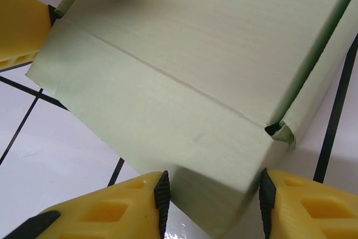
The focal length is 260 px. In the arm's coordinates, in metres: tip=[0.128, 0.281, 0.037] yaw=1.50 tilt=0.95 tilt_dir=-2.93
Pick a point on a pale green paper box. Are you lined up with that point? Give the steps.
Pale green paper box: pixel (195, 48)
Where the gripper would land if lowered straight down: (214, 185)
Error right in the picture ≈ -0.003 m
Error up in the picture ≈ 0.053 m
Picture right, in the arm's axes = (cos(yaw), sin(yaw)) = (cos(1.50), sin(1.50)) = (0.071, 0.997)
Picture up, in the arm's axes = (-sin(yaw), cos(yaw)) = (-0.997, 0.071)
Move = error right · picture right + error up · picture up = -0.003 · (0.071, 0.997) + 0.053 · (-0.997, 0.071) = (-0.053, 0.001) m
New position = tip + move = (0.128, 0.281) + (-0.053, 0.001) = (0.075, 0.282) m
Distance to move = √((-0.053)² + 0.001²) = 0.053 m
Lined up (within 0.02 m)? 0.053 ≥ 0.02, so no
